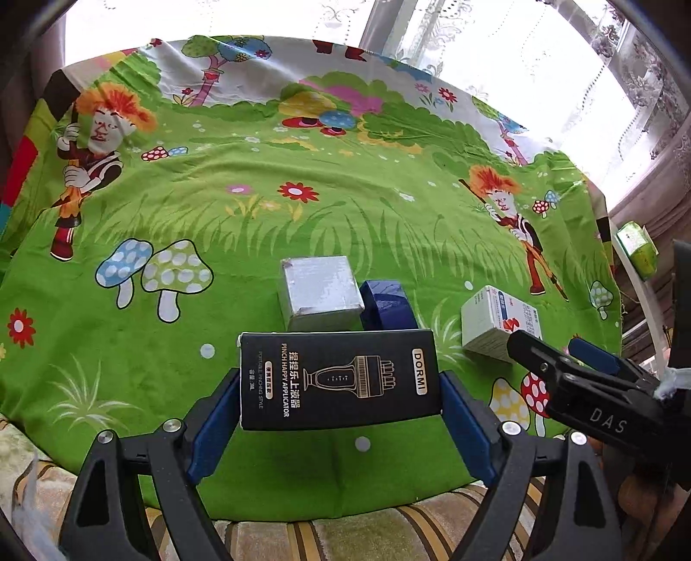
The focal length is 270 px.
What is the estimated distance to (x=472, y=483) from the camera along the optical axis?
0.145m

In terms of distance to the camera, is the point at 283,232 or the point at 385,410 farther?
the point at 283,232

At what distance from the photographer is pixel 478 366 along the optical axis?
19.5cm

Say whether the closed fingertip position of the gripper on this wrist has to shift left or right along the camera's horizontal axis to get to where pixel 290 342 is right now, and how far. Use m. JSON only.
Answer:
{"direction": "left", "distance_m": 0.019}

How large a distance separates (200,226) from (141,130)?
0.694ft

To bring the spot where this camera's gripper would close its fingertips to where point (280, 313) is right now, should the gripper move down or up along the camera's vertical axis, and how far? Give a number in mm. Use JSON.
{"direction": "up", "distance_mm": 24}

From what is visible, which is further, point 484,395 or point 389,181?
point 389,181

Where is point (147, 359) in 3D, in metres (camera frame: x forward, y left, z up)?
(0.133, 0.123, -0.039)

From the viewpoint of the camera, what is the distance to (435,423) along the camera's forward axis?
163mm

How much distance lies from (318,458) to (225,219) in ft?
0.643

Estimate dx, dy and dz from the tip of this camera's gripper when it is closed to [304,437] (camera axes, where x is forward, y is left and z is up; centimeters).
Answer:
(0.9, 2.1, -4.7)

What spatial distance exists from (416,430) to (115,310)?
225 mm

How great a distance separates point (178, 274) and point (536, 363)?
0.238 metres

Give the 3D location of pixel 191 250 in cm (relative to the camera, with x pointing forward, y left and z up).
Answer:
(18.1, 11.5, 3.8)

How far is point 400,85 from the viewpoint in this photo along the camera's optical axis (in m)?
0.369

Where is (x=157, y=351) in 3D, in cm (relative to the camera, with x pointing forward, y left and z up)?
(13.8, 11.7, -3.4)

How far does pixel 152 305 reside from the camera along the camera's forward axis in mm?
151

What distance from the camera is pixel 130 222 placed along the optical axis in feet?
0.577

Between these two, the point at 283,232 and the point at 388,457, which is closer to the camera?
the point at 388,457

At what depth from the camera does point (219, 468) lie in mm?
117

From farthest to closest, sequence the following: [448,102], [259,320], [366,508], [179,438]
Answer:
[448,102] → [259,320] → [366,508] → [179,438]

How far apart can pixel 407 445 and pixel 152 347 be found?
177 millimetres

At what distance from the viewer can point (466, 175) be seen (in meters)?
0.368

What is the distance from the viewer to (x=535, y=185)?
0.367 m

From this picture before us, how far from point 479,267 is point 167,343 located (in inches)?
11.41

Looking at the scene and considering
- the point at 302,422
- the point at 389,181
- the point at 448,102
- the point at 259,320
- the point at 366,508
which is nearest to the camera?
the point at 302,422

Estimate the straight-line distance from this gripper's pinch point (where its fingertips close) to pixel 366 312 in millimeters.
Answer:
58
